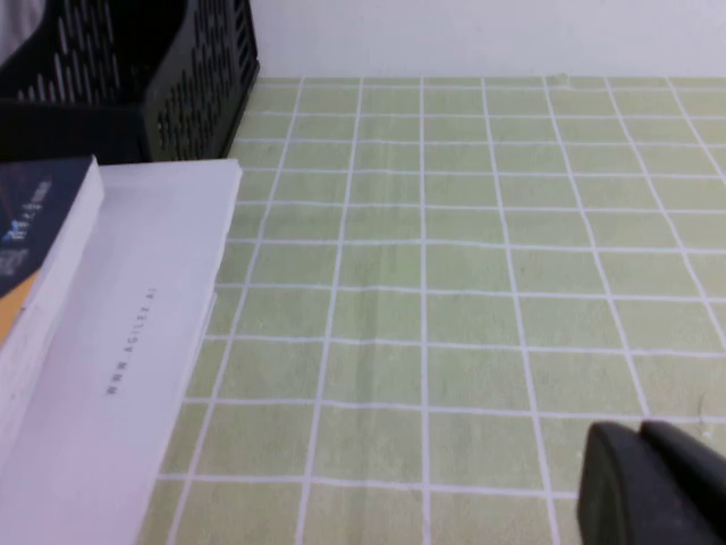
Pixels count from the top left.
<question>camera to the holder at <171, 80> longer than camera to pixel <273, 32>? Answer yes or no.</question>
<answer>no</answer>
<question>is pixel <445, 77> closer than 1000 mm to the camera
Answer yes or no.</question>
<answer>yes</answer>
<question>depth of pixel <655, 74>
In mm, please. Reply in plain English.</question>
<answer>The z-distance from the camera to pixel <655, 74> is 528 mm.</answer>
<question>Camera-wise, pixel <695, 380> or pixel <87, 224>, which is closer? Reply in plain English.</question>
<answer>Comparing pixel <695, 380> with pixel <87, 224>, the nearer to the camera is pixel <87, 224>.</answer>
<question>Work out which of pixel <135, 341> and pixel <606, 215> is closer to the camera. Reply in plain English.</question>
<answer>Looking at pixel <135, 341> and pixel <606, 215>, what sits nearer the lens is pixel <135, 341>.</answer>
